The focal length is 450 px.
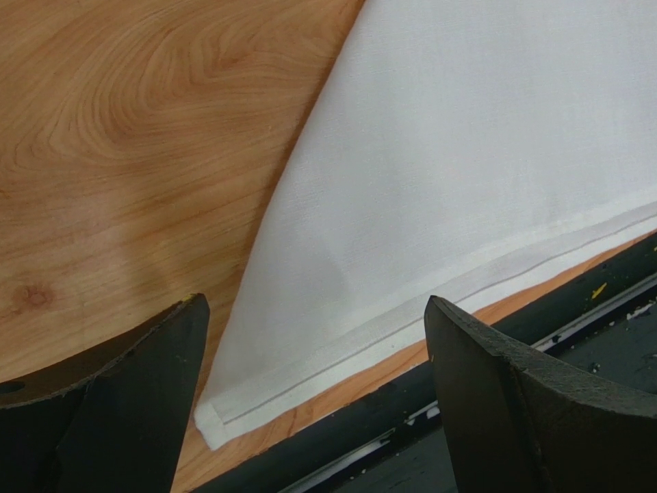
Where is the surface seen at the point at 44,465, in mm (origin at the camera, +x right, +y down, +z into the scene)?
(-40, 31, 60)

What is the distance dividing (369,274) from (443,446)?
0.110m

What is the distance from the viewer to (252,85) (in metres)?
0.191

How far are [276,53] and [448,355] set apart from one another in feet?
0.471

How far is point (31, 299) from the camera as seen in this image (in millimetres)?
179

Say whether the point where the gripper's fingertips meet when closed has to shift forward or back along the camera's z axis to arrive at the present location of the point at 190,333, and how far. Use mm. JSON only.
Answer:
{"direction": "back", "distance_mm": 20}

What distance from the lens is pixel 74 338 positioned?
0.610 ft

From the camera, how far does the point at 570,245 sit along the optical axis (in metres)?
0.251

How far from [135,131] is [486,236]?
17.6 cm

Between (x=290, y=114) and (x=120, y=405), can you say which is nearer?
(x=120, y=405)

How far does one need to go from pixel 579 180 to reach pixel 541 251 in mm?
44

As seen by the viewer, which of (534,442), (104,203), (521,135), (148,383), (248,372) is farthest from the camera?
(521,135)

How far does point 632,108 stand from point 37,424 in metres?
0.298

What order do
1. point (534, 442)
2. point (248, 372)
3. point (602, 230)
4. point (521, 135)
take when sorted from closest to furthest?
1. point (534, 442)
2. point (248, 372)
3. point (521, 135)
4. point (602, 230)

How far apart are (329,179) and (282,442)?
0.439 feet

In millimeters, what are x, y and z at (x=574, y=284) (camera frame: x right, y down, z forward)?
(143, 22, 260)

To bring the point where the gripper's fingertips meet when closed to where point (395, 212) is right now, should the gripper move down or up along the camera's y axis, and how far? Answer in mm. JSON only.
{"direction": "up", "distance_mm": 37}

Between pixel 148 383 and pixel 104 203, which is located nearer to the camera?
pixel 148 383

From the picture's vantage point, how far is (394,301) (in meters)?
0.226

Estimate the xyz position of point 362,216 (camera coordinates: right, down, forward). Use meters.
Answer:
(0.016, -0.015, 0.214)

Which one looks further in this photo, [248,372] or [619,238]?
[619,238]

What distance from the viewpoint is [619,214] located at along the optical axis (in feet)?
0.845

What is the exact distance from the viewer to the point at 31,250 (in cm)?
17.6

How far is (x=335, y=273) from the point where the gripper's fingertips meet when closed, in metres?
0.066

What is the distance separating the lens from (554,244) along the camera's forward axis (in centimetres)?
24.8

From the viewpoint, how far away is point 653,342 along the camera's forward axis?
10.93 inches

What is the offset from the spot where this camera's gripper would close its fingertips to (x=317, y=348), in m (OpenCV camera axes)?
(-0.001, 0.030, 0.069)
